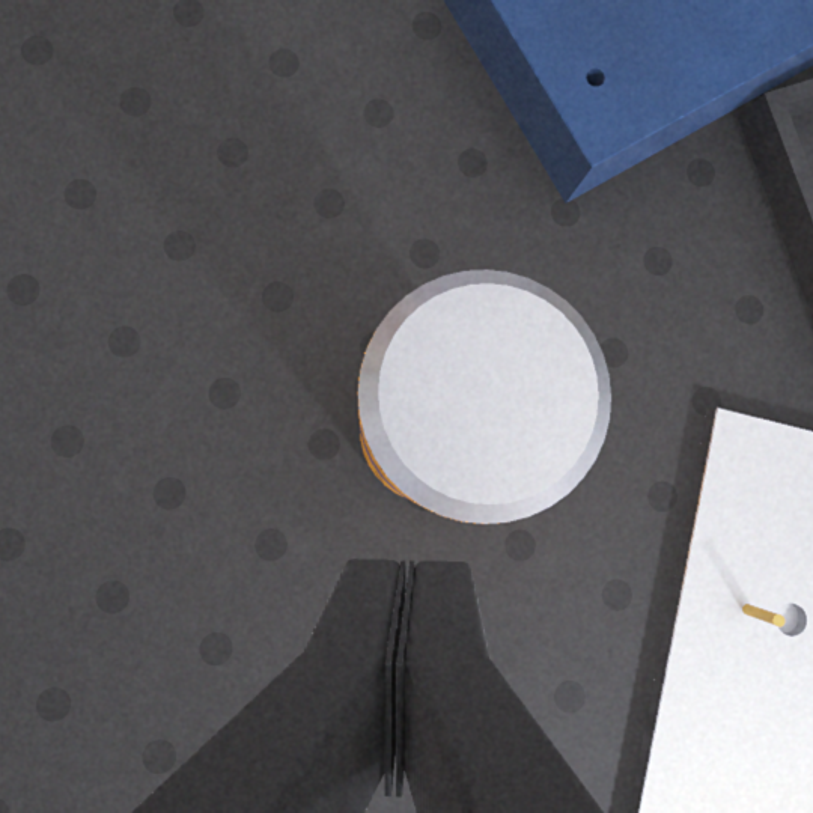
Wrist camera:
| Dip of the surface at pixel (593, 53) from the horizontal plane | 0 degrees |
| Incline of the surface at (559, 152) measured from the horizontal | 90 degrees |
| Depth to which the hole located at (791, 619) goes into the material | 0.6 cm |
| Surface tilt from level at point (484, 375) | 0 degrees |
